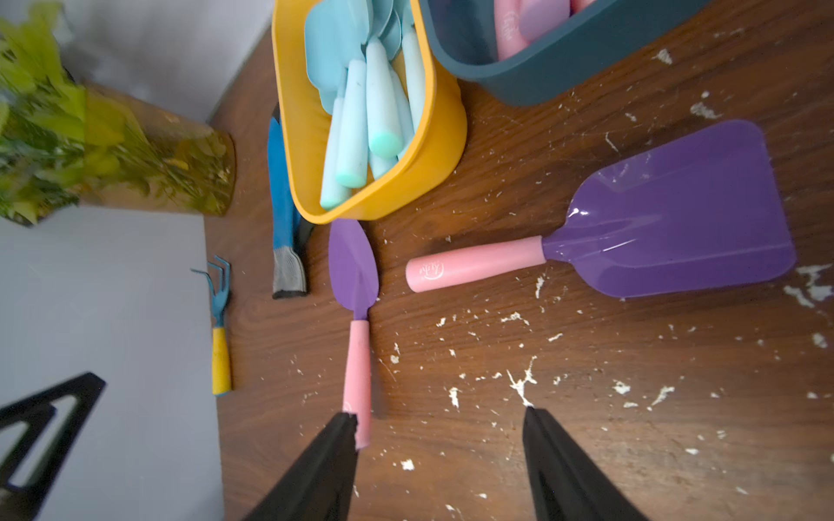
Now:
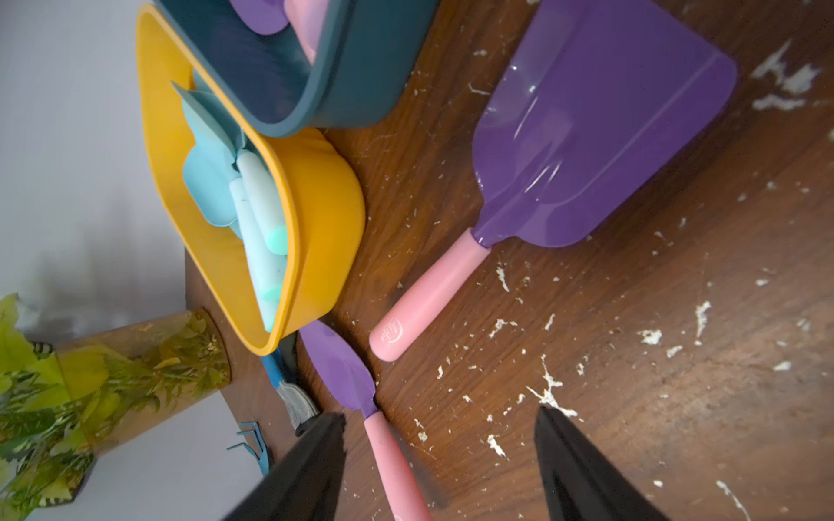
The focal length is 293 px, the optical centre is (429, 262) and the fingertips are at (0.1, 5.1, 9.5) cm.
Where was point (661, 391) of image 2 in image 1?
[605, 425]
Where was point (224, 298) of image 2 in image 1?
[292, 153]
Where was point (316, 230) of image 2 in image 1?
[421, 158]
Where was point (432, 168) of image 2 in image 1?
[535, 171]
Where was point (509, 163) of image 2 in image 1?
[598, 212]
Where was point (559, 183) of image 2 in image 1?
[627, 251]
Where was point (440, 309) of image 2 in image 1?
[477, 278]
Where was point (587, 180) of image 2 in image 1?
[649, 262]
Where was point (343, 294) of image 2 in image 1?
[391, 214]
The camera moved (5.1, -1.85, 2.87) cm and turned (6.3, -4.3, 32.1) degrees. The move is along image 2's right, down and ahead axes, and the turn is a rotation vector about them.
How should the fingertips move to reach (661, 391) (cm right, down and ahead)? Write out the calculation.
Match in image 1: (605, 425)
Lens distortion: small, but non-square pixels can throw off triangulation
Depth ≈ 13.0 cm
Right of the camera ≈ 10.3 cm
Down from the camera ≈ 5.4 cm
From the fingertips = (right, down, depth) - fingertips = (10.3, 5.4, 13.0) - (0.1, 5.1, 9.5) = (10.2, 0.3, 3.5) cm
If I closed now, would that point be between the fingertips? no
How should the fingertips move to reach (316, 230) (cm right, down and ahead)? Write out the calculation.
Match in image 1: (421, 158)
Lens distortion: small
Corrected for the turn = (421, 158) rotated by (-6.3, 4.3, -32.1) degrees = (398, 205)
Shift in x = 398 - 316 = 82 px
Pixels from centre = 398 - 429 = -31 px
Depth = (focal length × move right - pixels from centre × move ahead) / shift = (293 × 5.1 - (-31) × 2.87) / 82 = (1494.3 - (-88.97)) / 82 = 1583.27 / 82 = 19.3 cm
Right of the camera = (x - centre x) × depth / focal length = (316 - 429) × 19.3 / 293 = -7.4 cm
Down from the camera = (y - centre y) × depth / focal length = (230 - 262) × 19.3 / 293 = -2.1 cm
From the fingertips = (right, down, depth) - fingertips = (-7.4, -2.1, 19.3) - (0.1, 5.1, 9.5) = (-7.5, -7.2, 9.8) cm
If I closed now, would that point be between the fingertips? no
